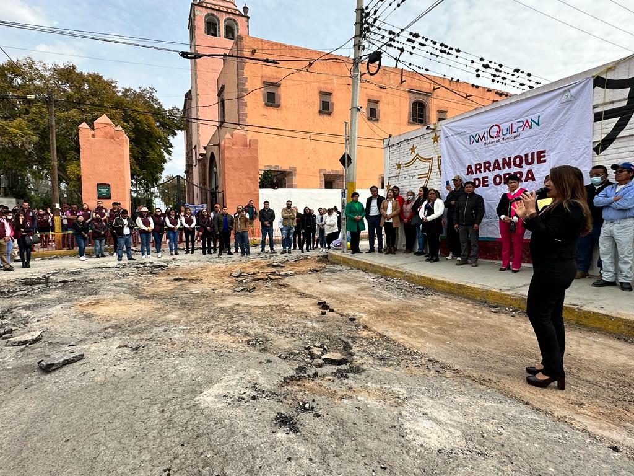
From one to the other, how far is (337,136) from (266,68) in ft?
19.5

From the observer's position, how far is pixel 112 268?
28.3 ft

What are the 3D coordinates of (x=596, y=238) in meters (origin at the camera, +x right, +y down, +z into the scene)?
(4.32, 0.00, 5.41)

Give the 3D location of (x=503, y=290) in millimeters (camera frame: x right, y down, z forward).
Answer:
(2733, 769, 5141)

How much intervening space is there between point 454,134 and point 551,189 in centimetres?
600

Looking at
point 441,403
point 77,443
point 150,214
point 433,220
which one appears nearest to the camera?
point 77,443

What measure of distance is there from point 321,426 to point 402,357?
1.33 meters

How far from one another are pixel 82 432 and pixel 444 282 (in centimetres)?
528

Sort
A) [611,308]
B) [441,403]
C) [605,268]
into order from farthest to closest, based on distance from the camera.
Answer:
[605,268] → [611,308] → [441,403]

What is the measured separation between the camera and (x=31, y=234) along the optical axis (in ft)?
31.0

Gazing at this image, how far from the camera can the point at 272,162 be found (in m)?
21.2

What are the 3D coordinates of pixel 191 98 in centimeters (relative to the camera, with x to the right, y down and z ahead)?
(-1222, -1354, 3409)

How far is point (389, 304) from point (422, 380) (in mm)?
2446

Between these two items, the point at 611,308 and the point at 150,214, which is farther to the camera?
the point at 150,214

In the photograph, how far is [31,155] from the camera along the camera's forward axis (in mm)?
21297

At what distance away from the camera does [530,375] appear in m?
2.75

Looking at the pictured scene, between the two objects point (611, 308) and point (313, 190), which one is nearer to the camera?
point (611, 308)

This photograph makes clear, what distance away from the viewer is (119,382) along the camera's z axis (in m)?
2.66

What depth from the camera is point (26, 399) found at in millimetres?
2484

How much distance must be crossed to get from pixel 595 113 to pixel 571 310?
136 inches

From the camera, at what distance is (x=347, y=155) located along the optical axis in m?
10.1

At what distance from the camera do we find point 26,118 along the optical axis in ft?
67.8
